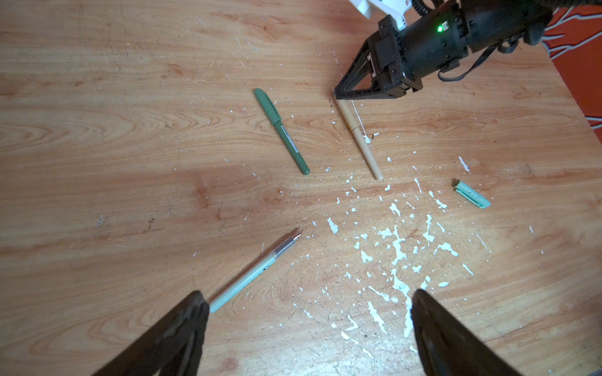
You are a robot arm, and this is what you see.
Prompt: Looking through the back of a transparency of this image, is the pale green pen cap at (471, 195) on the right or left of the dark green pen at (262, 97)?
A: left
B: right
Response: A

Prompt: To get the pale green pen cap at (471, 195) sliding away from the tan pen at (343, 108), which side of it do I hit, left or right, camera view?
A: left
B: right
Response: A

Prompt: If the gripper needs to retreat from the dark green pen at (262, 97), does it go right or left from the camera's viewpoint?
A: left
B: right
Response: B

Prompt: If the camera were rotated 180 degrees about its viewing axis, would the tan pen at (343, 108) appear to the right of the gripper?
A: no
B: yes
Response: A

